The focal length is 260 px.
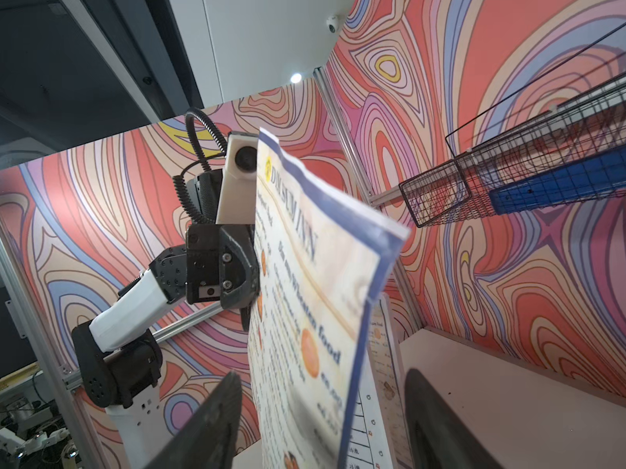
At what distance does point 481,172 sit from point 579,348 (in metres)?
0.371

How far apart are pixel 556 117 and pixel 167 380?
3.423 ft

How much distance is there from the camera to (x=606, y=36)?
32.5cm

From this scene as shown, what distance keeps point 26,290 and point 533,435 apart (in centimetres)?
118.4

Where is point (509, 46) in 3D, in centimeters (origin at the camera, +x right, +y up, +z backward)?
(33.3, 29.7, -42.7)

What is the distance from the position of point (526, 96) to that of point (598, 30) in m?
0.107

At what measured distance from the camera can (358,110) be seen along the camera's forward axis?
0.869 metres

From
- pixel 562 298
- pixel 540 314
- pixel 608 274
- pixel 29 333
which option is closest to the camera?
pixel 608 274

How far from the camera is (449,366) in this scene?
0.675 metres

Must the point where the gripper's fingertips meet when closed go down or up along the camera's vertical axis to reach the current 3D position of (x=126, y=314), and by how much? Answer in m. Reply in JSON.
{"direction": "down", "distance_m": 0.061}

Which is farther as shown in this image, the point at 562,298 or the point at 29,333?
the point at 29,333

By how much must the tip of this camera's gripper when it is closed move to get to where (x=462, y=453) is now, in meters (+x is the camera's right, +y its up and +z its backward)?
(0.029, 0.004, 0.037)

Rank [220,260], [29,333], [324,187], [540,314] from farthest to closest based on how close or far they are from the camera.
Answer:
[29,333], [540,314], [220,260], [324,187]

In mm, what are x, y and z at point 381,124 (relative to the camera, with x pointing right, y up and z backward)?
(212, 315, -796)

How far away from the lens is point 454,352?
71.8cm

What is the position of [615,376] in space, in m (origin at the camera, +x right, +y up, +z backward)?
(0.544, -0.238, -0.446)

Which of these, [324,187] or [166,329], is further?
[166,329]

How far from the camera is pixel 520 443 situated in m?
0.430

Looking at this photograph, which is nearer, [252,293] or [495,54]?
[252,293]

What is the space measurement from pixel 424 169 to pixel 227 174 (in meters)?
0.610

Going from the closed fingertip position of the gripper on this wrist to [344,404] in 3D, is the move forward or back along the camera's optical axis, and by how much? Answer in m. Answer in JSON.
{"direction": "back", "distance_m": 0.020}

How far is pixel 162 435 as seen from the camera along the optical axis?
0.471 meters

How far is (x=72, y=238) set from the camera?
2.525 ft

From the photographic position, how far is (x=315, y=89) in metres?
0.974

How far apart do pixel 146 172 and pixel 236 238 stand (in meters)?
0.772

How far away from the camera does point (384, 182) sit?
0.882 metres

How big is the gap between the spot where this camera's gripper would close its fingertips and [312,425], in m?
0.017
